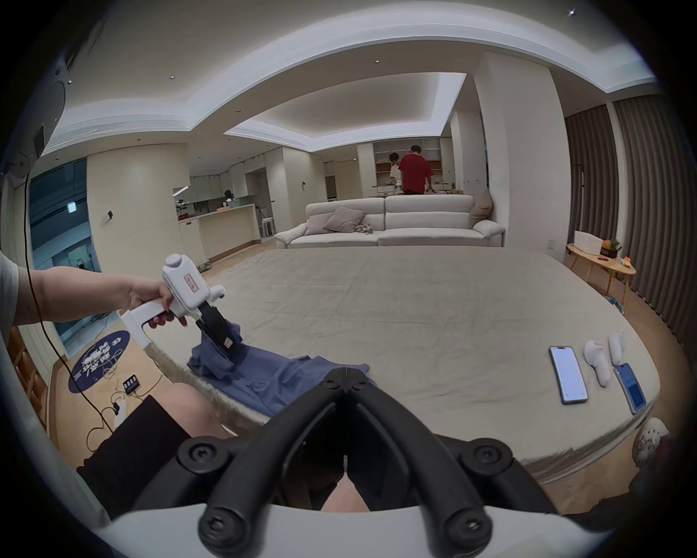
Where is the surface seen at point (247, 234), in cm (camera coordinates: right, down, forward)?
(-234.4, -103.5, 433.6)

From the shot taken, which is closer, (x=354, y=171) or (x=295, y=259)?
(x=295, y=259)

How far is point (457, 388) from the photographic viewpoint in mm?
317

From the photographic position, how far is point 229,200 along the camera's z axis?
4.618 metres

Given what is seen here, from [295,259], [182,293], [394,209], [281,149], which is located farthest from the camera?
[281,149]

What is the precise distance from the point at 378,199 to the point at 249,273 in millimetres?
2061

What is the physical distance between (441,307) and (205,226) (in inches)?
160.94

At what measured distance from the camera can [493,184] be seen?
1.739 m

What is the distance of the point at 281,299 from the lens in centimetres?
73.1

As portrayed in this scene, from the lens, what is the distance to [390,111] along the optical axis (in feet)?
11.137

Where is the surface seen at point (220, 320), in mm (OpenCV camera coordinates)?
(-263, 85, 367)

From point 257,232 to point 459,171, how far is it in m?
4.581

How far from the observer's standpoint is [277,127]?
355.5 centimetres

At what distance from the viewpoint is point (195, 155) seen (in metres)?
3.020

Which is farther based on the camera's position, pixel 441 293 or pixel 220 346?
pixel 441 293

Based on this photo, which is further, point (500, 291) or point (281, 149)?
point (281, 149)

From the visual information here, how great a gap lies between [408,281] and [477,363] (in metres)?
0.427

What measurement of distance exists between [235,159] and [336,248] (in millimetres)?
5199

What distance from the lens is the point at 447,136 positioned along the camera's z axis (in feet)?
13.985

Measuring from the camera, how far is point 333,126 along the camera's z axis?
4170 millimetres

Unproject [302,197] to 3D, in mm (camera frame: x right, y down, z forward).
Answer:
(-1311, -2313, 5477)

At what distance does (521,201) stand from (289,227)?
4.975 m

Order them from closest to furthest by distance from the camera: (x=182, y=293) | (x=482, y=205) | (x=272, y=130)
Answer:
1. (x=182, y=293)
2. (x=482, y=205)
3. (x=272, y=130)
